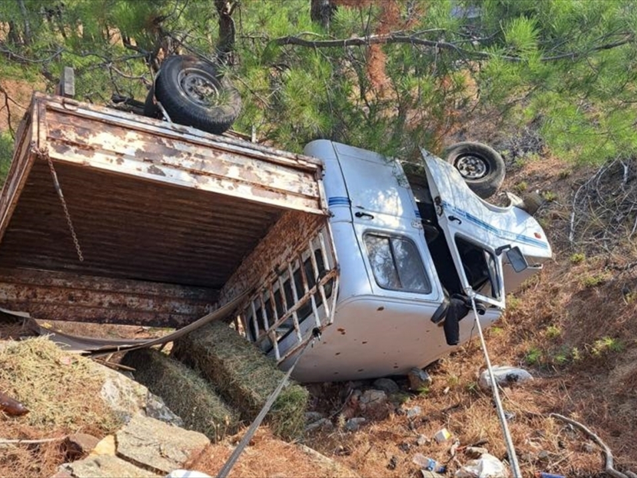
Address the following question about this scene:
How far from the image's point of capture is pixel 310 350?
6.36 metres

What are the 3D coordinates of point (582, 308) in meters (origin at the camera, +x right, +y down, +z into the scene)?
(4.29, 1.13, 9.39)

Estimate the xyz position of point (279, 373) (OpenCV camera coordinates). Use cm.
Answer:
(-43, 146, 631)

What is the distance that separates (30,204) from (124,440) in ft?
9.96

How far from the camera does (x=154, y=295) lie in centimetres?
819

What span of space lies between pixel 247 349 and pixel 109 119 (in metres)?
3.04

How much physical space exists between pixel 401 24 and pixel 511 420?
203 inches

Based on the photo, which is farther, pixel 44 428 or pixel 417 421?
pixel 417 421

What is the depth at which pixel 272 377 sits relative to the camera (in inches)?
245

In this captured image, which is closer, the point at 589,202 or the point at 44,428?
the point at 44,428

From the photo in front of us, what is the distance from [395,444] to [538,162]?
920 centimetres

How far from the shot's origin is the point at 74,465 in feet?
12.2

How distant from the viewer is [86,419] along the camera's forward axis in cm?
465

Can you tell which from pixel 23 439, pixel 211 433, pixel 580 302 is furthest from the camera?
pixel 580 302

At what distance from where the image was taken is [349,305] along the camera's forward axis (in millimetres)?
5816

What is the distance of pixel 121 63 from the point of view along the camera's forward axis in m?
8.21

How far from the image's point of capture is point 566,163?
1295cm

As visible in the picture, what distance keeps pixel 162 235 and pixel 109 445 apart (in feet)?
10.5

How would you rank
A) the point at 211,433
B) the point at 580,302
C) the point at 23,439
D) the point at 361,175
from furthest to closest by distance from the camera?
the point at 580,302 → the point at 361,175 → the point at 211,433 → the point at 23,439

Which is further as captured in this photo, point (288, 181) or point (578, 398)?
point (578, 398)

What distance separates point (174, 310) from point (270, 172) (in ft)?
10.9

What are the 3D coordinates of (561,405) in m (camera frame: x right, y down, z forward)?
(3.12, 2.14, 7.43)

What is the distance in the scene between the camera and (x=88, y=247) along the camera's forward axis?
7166 millimetres
